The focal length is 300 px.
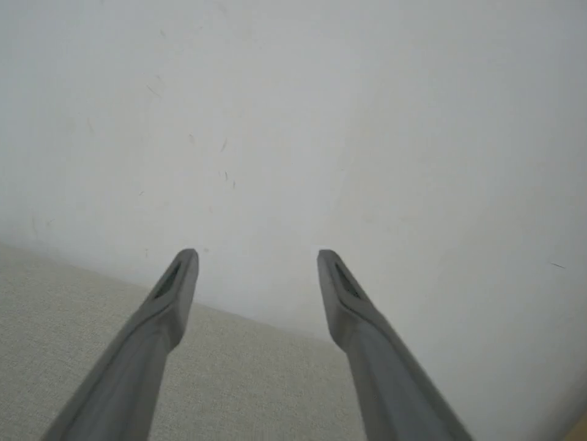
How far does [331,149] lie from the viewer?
547mm

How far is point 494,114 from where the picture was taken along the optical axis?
0.525 meters

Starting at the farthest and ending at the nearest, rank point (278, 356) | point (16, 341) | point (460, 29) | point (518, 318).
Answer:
point (518, 318)
point (460, 29)
point (278, 356)
point (16, 341)

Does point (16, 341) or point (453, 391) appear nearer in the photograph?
point (16, 341)

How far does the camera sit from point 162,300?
7.9cm

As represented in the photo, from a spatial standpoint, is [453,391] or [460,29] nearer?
[460,29]

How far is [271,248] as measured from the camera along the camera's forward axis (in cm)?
59.4

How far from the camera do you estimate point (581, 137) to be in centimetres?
52.7

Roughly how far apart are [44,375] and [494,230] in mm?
682

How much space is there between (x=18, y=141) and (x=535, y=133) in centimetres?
96.0

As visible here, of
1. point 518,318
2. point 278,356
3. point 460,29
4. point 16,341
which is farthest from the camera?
point 518,318

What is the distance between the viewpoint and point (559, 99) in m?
0.516

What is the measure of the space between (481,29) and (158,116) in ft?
1.782

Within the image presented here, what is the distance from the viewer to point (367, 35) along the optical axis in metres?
0.506

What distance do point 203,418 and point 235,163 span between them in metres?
0.414

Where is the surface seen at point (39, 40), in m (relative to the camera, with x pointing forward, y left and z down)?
(0.524, 0.470, -0.336)

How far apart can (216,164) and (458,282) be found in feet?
1.652

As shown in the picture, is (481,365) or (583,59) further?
(481,365)

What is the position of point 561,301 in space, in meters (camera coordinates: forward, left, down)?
(0.583, -0.494, 0.149)

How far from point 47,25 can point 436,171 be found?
0.742 m

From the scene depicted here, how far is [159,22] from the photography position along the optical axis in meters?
0.510

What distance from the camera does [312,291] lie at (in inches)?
23.98

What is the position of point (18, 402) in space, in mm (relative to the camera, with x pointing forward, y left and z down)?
(221, 240, 158)
